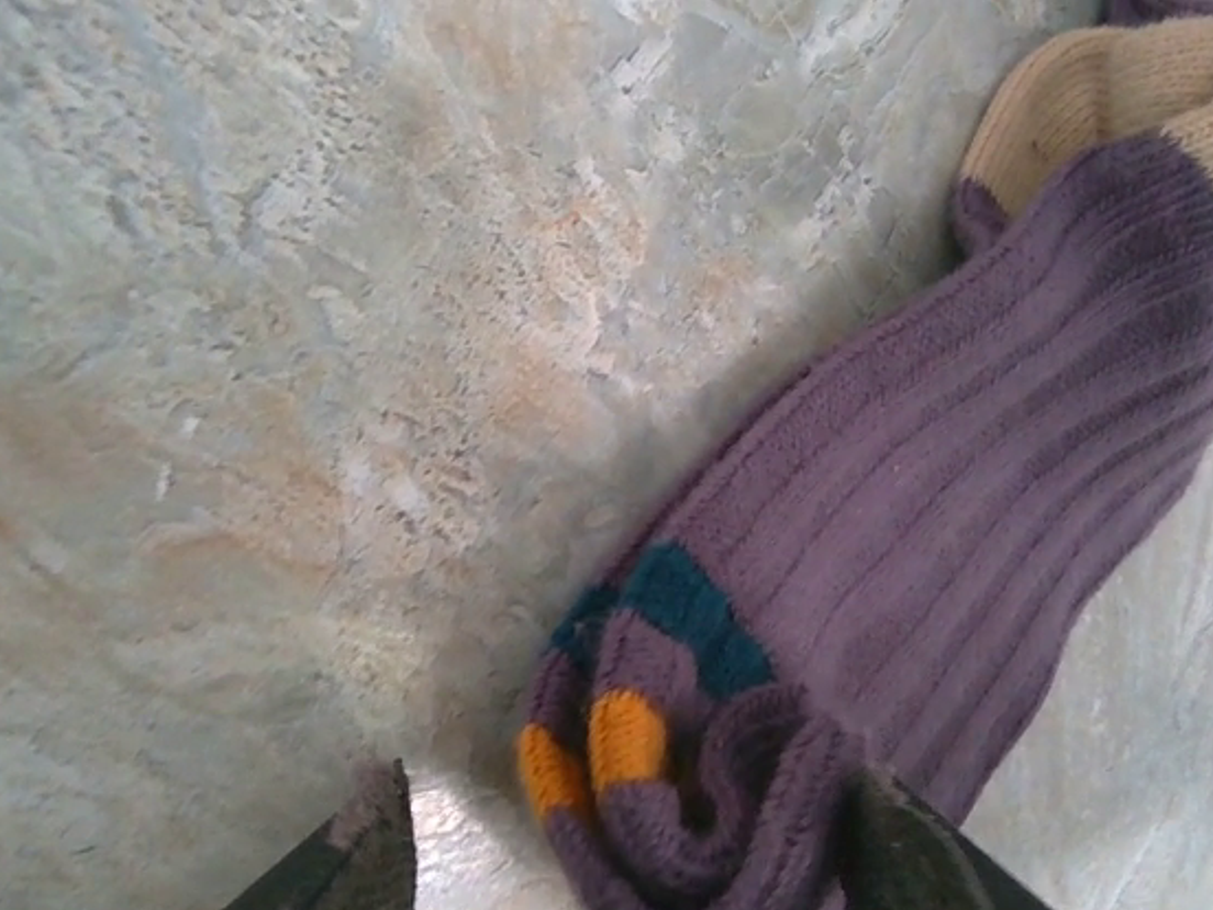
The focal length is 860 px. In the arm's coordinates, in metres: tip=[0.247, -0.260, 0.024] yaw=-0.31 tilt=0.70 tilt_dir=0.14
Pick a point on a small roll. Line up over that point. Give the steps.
Small roll: at (688, 829)
Spot straight below the gripper: (631, 821)
Gap right in the image ~ 0.006 m
Gap up in the image ~ -0.001 m
Image right, in the arm's axes = (cos(yaw), sin(yaw)) = (cos(-0.31), sin(-0.31)) = (0.952, -0.305)
Image up, in the arm's axes = (-sin(yaw), cos(yaw)) = (0.305, 0.952)
Move = gap right * image right + gap up * image up = 0.006 * (0.952, -0.305) + (-0.001) * (0.305, 0.952) = (0.005, -0.003) m
Goal = tip + move = (0.247, -0.260) + (0.005, -0.003) = (0.252, -0.263) m
Length of the move = sqrt(0.005**2 + (-0.003)**2) = 0.006 m
Lined up already (within 0.02 m)? 0.006 < 0.02, so yes
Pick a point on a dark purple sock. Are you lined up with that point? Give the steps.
Dark purple sock: at (952, 478)
Spot straight below the gripper: (631, 821)
Gap right in the image ~ 0.066 m
Gap up in the image ~ 0.031 m
Image right, in the arm's axes = (cos(yaw), sin(yaw)) = (cos(-0.31), sin(-0.31)) = (0.952, -0.305)
Image up, in the arm's axes = (-sin(yaw), cos(yaw)) = (0.305, 0.952)
Move = gap right * image right + gap up * image up = 0.066 * (0.952, -0.305) + 0.031 * (0.305, 0.952) = (0.072, 0.009) m
Goal = tip + move = (0.247, -0.260) + (0.072, 0.009) = (0.319, -0.251) m
Length of the move = sqrt(0.072**2 + 0.009**2) = 0.073 m
Lined up (within 0.02 m)? 0.073 >= 0.02, so no
